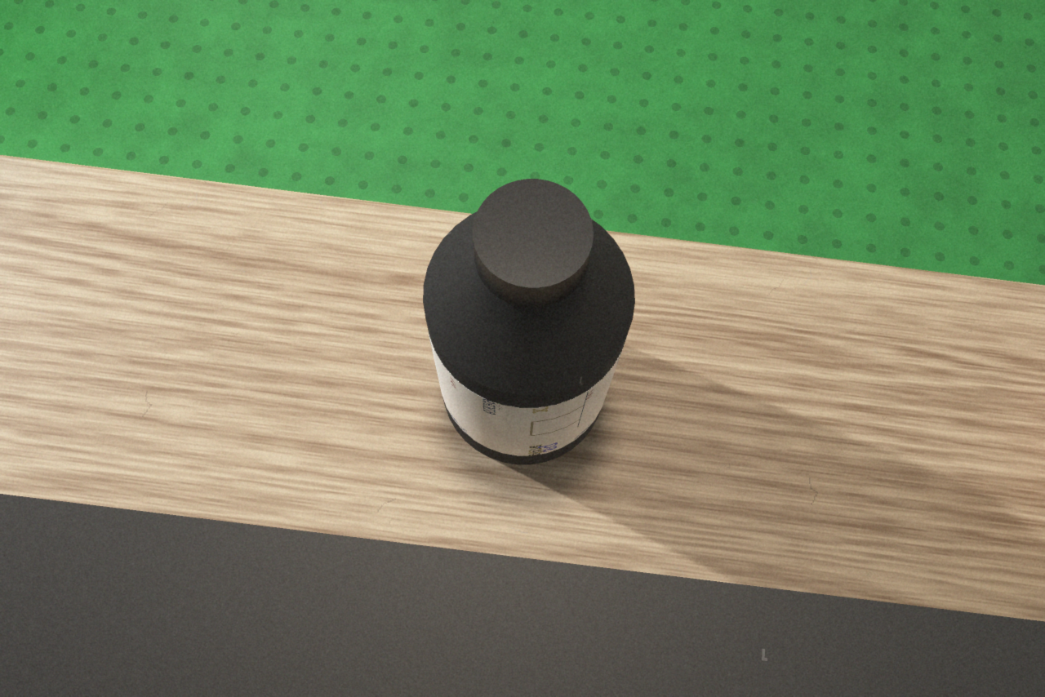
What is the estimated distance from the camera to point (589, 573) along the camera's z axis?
126 mm

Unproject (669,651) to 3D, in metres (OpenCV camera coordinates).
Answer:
(0.019, 0.040, 0.122)

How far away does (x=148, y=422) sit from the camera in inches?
13.58

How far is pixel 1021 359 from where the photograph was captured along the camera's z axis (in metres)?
0.36

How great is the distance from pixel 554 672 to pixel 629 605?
13mm

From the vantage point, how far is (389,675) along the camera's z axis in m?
0.12

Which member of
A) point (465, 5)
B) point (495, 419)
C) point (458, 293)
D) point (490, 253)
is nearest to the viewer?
point (490, 253)

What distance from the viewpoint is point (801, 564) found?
0.33m

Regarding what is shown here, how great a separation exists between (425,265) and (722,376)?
123mm

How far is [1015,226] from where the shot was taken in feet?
3.97

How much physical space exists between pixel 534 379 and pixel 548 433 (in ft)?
0.17

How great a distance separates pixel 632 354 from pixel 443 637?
243 mm

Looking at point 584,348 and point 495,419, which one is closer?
point 584,348

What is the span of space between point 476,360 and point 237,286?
14.9 centimetres

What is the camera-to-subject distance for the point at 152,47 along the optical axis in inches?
50.27

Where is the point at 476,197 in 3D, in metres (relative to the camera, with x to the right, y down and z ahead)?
(-0.060, -0.195, 1.209)

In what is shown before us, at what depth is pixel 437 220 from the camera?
0.38 meters

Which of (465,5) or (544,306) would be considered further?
(465,5)

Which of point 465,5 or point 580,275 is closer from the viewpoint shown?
point 580,275

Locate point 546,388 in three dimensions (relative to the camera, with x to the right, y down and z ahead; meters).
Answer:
(0.007, 0.011, 0.257)

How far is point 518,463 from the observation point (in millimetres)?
340

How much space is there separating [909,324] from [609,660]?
0.929 feet

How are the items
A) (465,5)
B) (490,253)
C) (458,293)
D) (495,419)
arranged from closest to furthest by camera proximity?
(490,253) → (458,293) → (495,419) → (465,5)
